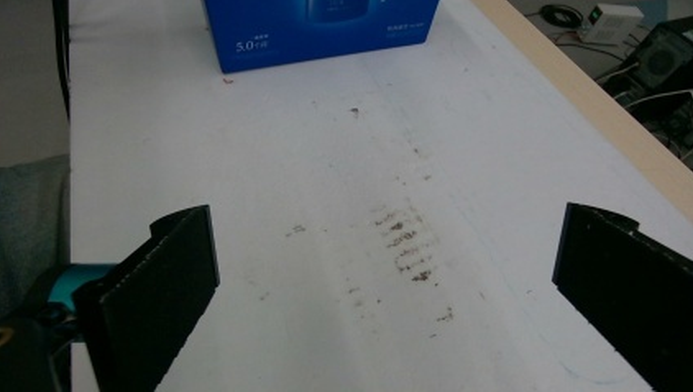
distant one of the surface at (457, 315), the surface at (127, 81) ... The surface at (127, 81).
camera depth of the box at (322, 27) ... 37.0 cm.
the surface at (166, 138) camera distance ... 32.3 cm.
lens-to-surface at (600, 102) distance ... 41.6 cm.
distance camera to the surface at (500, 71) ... 42.5 cm.
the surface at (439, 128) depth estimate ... 36.3 cm.
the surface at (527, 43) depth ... 46.8 cm.
